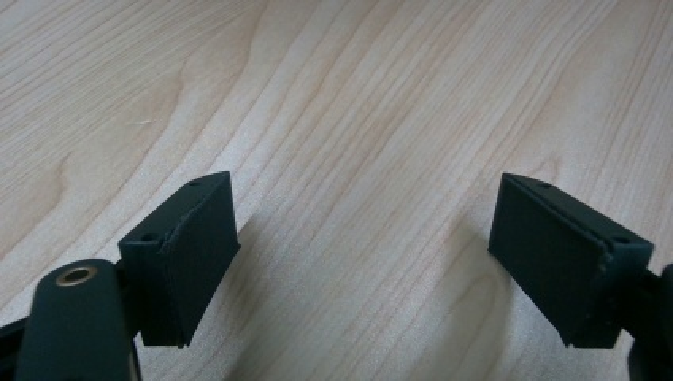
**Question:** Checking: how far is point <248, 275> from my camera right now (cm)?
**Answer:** around 10.1 centimeters

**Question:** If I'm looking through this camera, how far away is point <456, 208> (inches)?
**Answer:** around 4.4 inches

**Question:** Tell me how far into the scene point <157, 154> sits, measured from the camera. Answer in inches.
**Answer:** around 4.7 inches

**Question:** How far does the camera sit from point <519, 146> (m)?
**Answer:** around 0.122 meters

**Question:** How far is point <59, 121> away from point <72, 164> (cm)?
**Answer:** around 2.1 centimeters

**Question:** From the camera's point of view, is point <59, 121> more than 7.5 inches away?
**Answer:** no

